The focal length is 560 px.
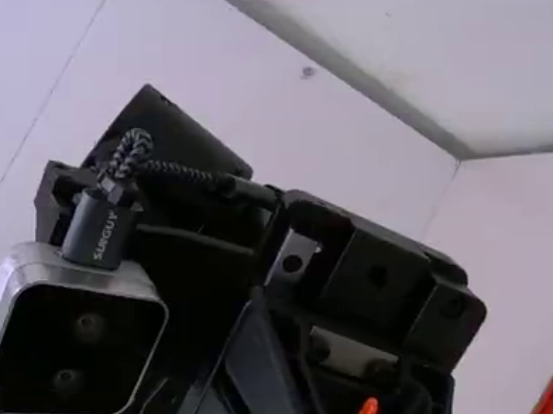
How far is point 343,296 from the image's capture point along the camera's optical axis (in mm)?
162

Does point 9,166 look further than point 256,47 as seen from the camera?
No

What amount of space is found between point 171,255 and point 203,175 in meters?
0.049

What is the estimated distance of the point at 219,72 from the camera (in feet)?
2.790

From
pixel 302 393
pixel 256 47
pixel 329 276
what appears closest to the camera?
pixel 302 393

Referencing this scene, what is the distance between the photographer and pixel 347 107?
896 millimetres

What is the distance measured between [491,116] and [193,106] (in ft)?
1.410

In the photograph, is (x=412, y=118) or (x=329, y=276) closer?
(x=329, y=276)

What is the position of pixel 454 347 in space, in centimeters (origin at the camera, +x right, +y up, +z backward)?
(5.3, -4.2, -16.1)

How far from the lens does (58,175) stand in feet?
0.527

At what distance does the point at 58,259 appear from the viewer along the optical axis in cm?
14.4

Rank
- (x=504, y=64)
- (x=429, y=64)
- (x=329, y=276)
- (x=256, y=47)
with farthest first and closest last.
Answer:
(x=256, y=47) > (x=429, y=64) > (x=504, y=64) > (x=329, y=276)

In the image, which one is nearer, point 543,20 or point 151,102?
point 151,102

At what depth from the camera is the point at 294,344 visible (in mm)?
142

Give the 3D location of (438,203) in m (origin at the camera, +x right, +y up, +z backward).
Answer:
(0.271, 0.005, -0.933)

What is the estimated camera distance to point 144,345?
0.152m

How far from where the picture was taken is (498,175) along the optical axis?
2.704ft

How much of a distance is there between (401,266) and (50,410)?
0.107 meters

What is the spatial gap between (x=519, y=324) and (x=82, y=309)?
58.3 centimetres

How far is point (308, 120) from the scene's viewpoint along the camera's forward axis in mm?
882

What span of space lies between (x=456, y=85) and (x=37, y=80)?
58.2 centimetres

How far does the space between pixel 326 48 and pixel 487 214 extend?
14.02 inches

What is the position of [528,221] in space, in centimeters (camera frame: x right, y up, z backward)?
(32.2, -1.9, -70.4)
